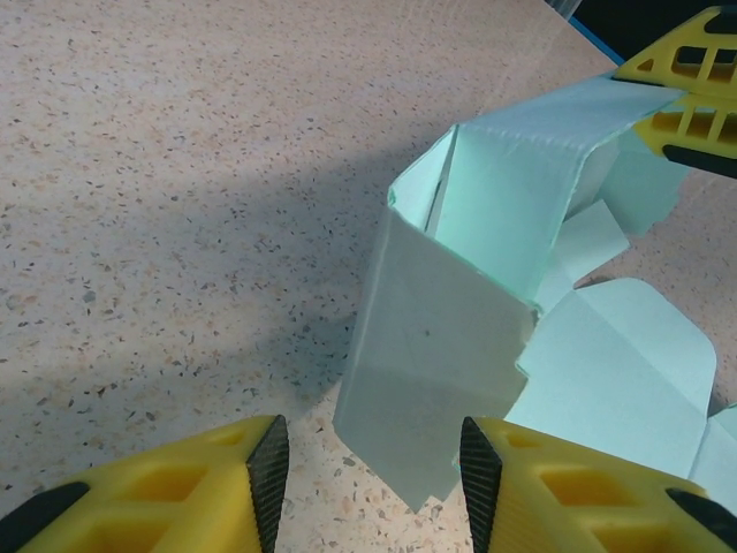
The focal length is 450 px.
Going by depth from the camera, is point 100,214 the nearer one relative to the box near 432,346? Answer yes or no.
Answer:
no
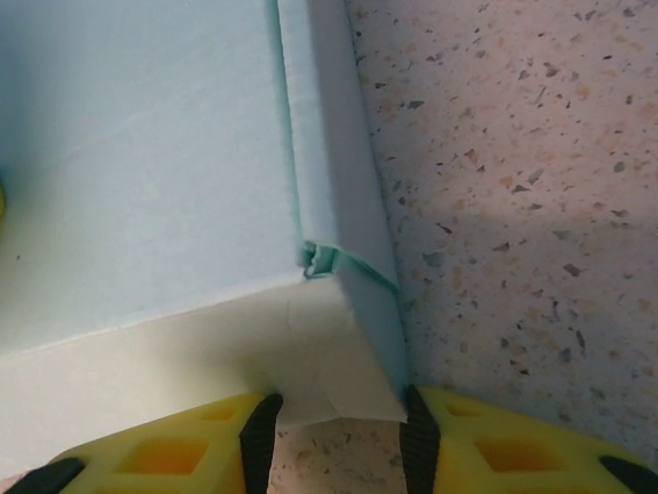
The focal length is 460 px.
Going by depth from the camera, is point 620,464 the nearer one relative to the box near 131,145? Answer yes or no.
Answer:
yes
